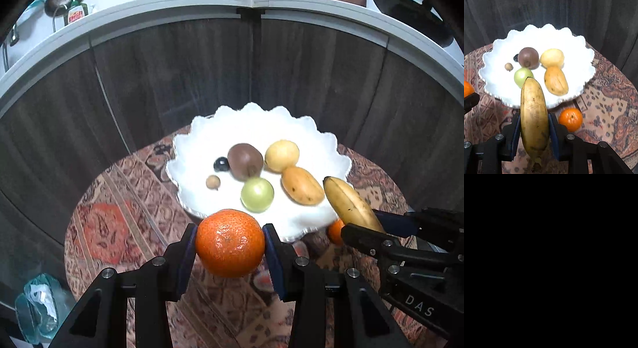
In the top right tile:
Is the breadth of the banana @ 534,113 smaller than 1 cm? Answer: no
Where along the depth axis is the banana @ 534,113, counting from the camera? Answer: Around 106 mm.
